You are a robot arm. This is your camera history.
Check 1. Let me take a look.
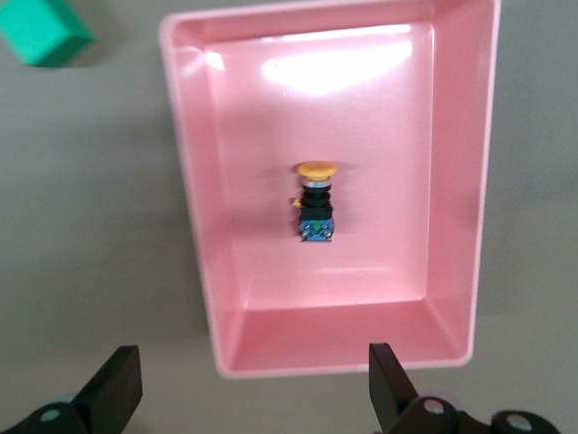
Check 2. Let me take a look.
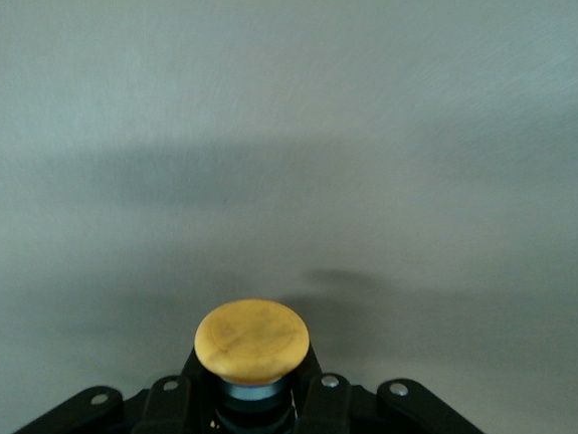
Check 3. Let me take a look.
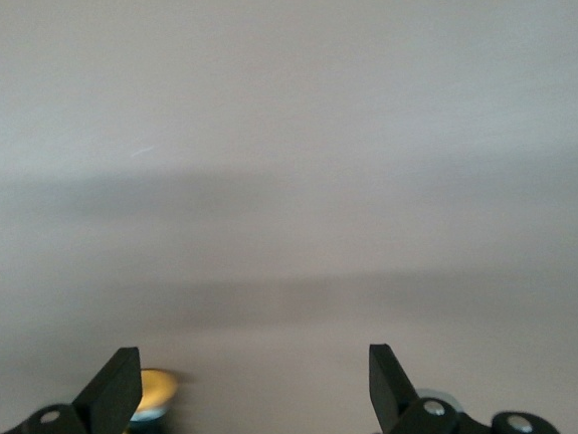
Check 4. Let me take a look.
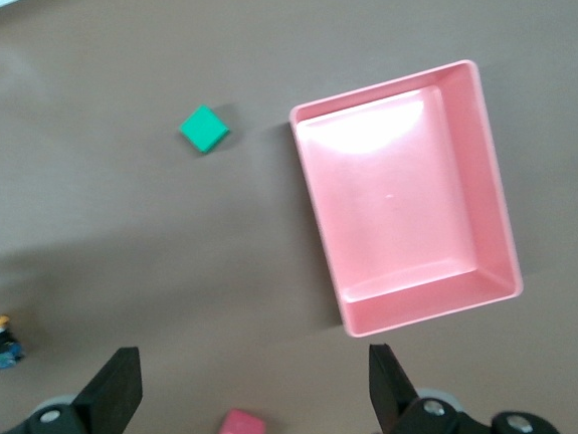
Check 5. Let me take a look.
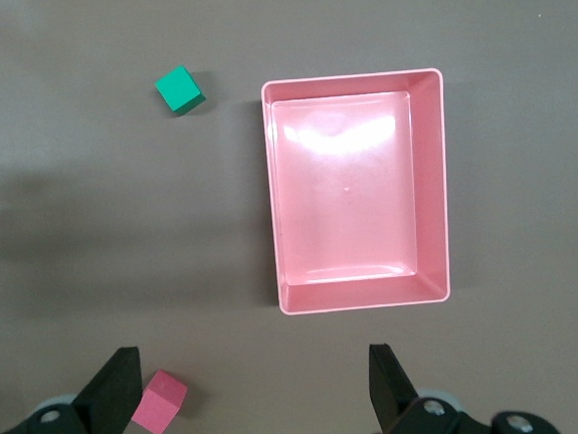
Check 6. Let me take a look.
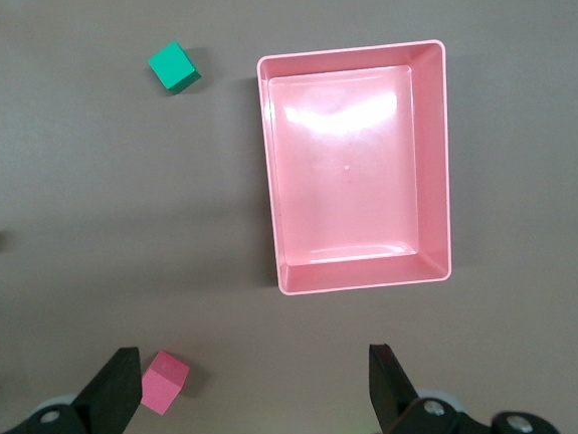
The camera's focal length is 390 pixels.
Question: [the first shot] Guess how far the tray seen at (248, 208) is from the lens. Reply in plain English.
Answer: Somewhere near 42.5cm.

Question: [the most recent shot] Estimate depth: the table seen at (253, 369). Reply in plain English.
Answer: It's 67.2cm away.

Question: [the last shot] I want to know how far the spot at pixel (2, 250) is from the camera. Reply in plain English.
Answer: 62.5cm, roughly.

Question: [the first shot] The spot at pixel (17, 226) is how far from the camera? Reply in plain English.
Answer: About 43.4cm.

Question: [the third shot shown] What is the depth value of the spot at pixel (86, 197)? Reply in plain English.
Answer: Close to 26.1cm.

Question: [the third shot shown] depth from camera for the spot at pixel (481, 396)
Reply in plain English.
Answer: About 27.5cm.

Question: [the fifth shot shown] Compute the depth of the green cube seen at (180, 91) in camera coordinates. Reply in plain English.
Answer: Roughly 55.1cm.

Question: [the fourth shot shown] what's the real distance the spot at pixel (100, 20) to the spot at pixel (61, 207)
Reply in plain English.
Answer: About 29.2cm, straight-line.

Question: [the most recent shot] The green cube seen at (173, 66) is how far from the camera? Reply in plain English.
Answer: About 53.3cm from the camera.

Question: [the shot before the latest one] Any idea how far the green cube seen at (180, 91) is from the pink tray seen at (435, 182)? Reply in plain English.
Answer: Estimated: 38.9cm.

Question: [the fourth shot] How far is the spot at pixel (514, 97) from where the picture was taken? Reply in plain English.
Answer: I'd estimate 58.4cm.

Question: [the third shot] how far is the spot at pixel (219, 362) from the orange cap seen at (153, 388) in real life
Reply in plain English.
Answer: Looks like 4.7cm.

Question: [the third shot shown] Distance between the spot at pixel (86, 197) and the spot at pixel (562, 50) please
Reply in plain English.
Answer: Just about 32.1cm.

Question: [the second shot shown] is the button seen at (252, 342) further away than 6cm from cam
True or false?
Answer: True

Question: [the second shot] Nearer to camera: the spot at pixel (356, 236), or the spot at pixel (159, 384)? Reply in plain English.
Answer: Closer: the spot at pixel (159, 384)

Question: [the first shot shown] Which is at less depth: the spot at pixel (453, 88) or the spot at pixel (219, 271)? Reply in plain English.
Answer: The spot at pixel (453, 88) is nearer.

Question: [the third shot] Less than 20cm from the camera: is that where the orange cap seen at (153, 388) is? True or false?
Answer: False

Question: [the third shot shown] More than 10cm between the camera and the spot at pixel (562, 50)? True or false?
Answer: True

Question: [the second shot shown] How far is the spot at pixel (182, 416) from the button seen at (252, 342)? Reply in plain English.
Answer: The distance is about 3.9cm.

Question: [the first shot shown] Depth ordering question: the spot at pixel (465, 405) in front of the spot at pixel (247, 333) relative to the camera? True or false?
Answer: False

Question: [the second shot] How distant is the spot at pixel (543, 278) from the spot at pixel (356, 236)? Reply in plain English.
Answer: I'd say 8.0cm.

